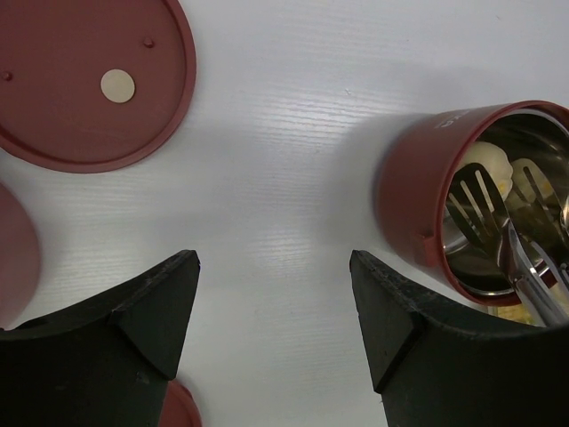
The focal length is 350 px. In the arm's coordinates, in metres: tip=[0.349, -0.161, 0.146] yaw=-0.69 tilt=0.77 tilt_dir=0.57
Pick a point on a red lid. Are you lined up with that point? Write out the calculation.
Red lid: pixel (180, 413)
Where the gripper would land, going straight down: (232, 212)
Offset right in the image ≈ -0.050 m
Offset up in the image ≈ -0.169 m
Image right, in the arm's axes = (cos(yaw), sin(yaw)) = (cos(-0.69), sin(-0.69)) = (0.771, -0.637)
Image up, in the arm's axes = (-sin(yaw), cos(yaw)) = (0.637, 0.771)
Move = offset right × image right + offset up × image up = -0.050 × (0.771, -0.637) + (-0.169) × (0.637, 0.771) = (-0.146, -0.098) m
Target = tip + move = (0.349, -0.161) + (-0.146, -0.098) = (0.203, -0.259) m
Distance to move = √((-0.146)² + (-0.098)²) = 0.176 m
Lined up (within 0.02 m)? 0.176 ≥ 0.02, so no
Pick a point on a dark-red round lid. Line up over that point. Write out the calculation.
Dark-red round lid: pixel (98, 73)
Where the gripper would land, going straight down: (232, 212)
Offset right in the image ≈ -0.086 m
Offset up in the image ≈ 0.098 m
Image right, in the arm's axes = (cos(yaw), sin(yaw)) = (cos(-0.69), sin(-0.69)) = (0.771, -0.637)
Image up, in the arm's axes = (-sin(yaw), cos(yaw)) = (0.637, 0.771)
Move = offset right × image right + offset up × image up = -0.086 × (0.771, -0.637) + 0.098 × (0.637, 0.771) = (-0.004, 0.130) m
Target = tip + move = (0.349, -0.161) + (-0.004, 0.130) = (0.345, -0.031) m
Distance to move = √((-0.004)² + 0.130²) = 0.130 m
Already lined up (within 0.02 m)? 0.130 ≥ 0.02, so no
